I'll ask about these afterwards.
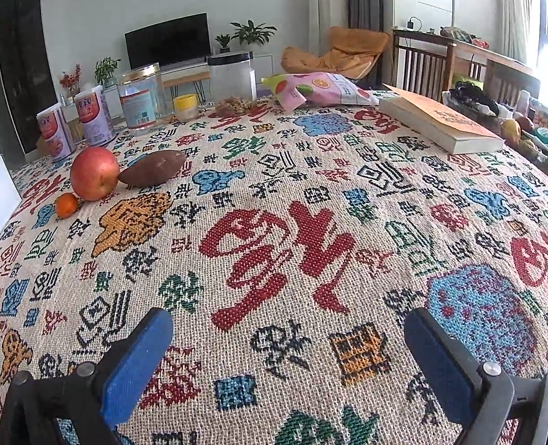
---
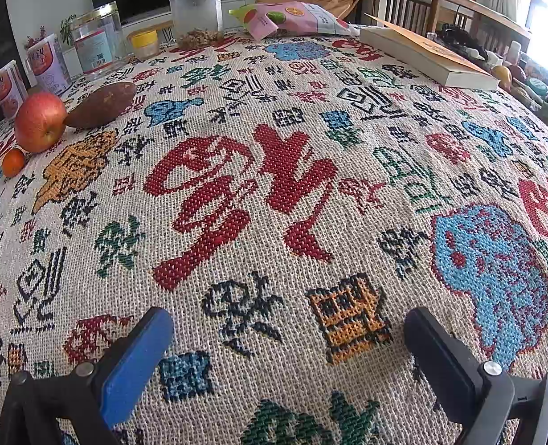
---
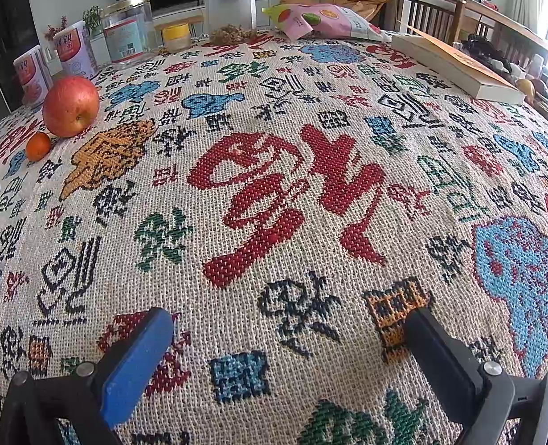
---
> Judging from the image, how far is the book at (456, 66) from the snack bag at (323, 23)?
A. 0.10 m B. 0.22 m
B
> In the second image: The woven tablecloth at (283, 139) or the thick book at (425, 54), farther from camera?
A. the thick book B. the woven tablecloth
A
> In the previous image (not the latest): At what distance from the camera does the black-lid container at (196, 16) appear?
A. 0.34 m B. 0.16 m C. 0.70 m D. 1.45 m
A
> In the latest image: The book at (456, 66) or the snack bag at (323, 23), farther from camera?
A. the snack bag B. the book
A
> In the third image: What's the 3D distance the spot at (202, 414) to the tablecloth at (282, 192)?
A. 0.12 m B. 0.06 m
A
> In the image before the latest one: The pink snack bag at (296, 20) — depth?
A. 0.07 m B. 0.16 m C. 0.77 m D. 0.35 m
D
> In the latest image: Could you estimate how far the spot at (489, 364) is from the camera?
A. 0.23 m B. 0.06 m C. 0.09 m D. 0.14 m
B
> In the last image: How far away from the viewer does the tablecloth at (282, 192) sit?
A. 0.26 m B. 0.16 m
B
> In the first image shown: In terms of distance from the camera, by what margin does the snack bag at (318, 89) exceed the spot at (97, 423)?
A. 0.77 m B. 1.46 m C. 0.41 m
C
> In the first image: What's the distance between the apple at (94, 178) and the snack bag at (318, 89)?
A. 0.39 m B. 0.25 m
A
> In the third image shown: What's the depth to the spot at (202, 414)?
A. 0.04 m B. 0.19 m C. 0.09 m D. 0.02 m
C
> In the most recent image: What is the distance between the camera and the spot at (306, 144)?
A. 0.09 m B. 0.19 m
B
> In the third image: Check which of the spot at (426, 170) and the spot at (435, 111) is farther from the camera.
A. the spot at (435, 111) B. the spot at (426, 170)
A
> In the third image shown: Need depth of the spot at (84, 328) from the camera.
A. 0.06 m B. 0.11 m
B
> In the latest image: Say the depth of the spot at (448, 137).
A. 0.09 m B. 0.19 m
B
